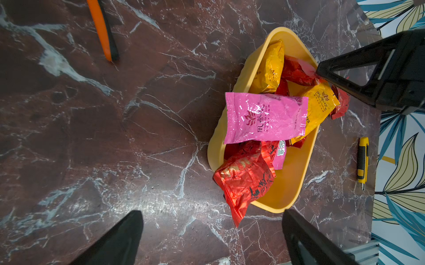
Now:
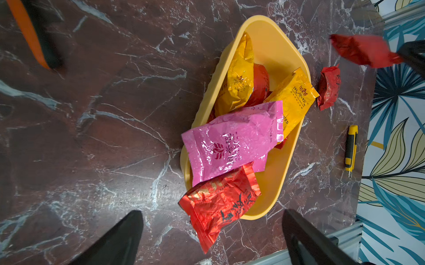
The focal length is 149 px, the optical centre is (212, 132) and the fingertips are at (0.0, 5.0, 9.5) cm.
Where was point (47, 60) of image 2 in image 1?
[111, 53]
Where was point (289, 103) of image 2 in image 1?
[311, 104]
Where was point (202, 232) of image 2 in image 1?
[232, 208]
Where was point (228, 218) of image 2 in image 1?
[255, 194]
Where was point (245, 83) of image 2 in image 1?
[274, 78]
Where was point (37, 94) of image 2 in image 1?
[97, 81]
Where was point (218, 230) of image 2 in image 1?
[247, 206]
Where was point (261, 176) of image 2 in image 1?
[279, 174]
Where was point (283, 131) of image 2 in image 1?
[305, 127]
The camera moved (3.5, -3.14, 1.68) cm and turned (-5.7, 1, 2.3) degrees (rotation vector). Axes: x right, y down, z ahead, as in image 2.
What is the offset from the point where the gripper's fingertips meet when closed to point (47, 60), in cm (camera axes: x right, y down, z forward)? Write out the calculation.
In image 1: (111, 53)
Lens distortion: small
With the camera's turn undone = (111, 53) rotated by (5.7, -1, -2.3) degrees = (97, 36)
Parallax in x = 97 - 47 = 50 px
Pixels from centre = 97 - 212 = -115 px
Depth = (focal length * move right - pixels from centre * move ahead) / parallax = (149 * 3.5 - (-115) * 1.68) / 50 = (521.5 - (-193.2)) / 50 = 714.7 / 50 = 14.3 cm
Right of the camera ≈ -15.9 cm
Down from the camera ≈ -6.5 cm
Offset = (right, down, depth) - fingertips = (-15.9, -6.5, 14.3) - (0.0, 5.0, 9.5) = (-15.9, -11.5, 4.8) cm
Between the fingers? no
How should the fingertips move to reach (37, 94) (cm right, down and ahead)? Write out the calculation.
In image 1: (97, 81)
Lens distortion: small
With the camera's turn undone = (97, 81) rotated by (5.7, -1, -2.3) degrees = (86, 68)
Parallax in x = 86 - 37 = 49 px
Pixels from centre = 86 - 212 = -126 px
Depth = (focal length * move right - pixels from centre * move ahead) / parallax = (149 * 3.5 - (-126) * 1.68) / 49 = (521.5 - (-211.68)) / 49 = 733.18 / 49 = 15.0 cm
Right of the camera ≈ -17.6 cm
Down from the camera ≈ -3.5 cm
Offset = (right, down, depth) - fingertips = (-17.6, -3.5, 15.0) - (0.0, 5.0, 9.5) = (-17.6, -8.5, 5.5) cm
Between the fingers? no
